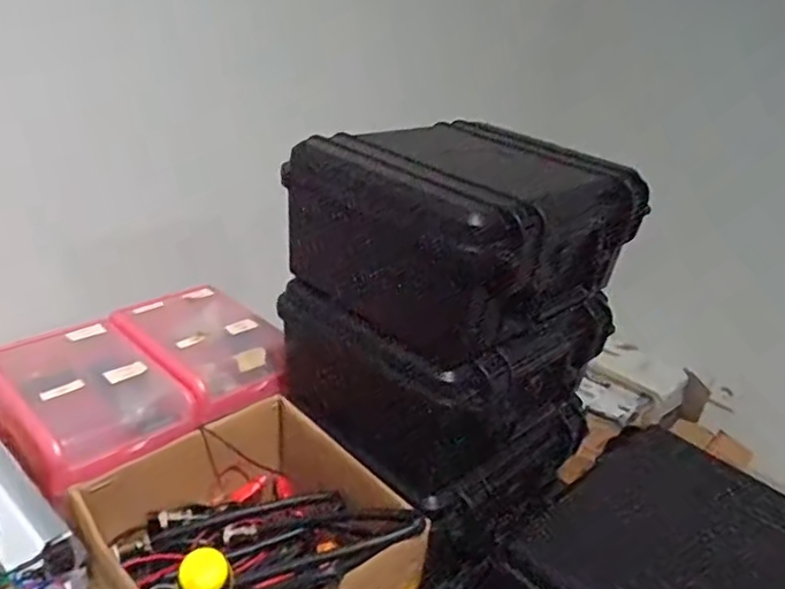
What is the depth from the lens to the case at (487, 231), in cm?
58.2
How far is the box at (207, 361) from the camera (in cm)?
69.7
